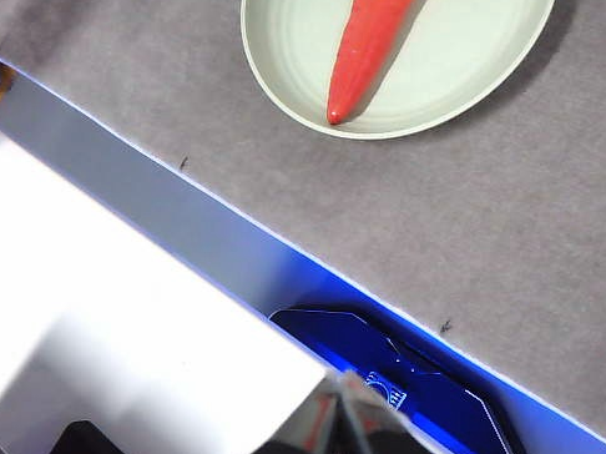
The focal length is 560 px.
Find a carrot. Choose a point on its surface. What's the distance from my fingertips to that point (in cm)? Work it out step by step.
Where the fingertips would meet: at (339, 388), depth ~ 13.4 cm
Carrot: at (382, 4), depth ~ 35.1 cm
Forward = object depth - fingertip depth = 35.1 - 13.4 = 21.7 cm
Right of the fingertips ~ 2.6 cm
Down from the fingertips ~ -19.7 cm
Total distance = sqrt(forward**2 + right**2 + down**2) = sqrt(21.7**2 + 2.6**2 + (-19.7)**2) = 29.4 cm
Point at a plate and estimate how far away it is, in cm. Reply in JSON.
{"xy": [473, 31], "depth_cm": 34.8}
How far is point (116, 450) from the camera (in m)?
0.384
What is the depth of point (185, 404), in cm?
37.2
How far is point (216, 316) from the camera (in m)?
0.375
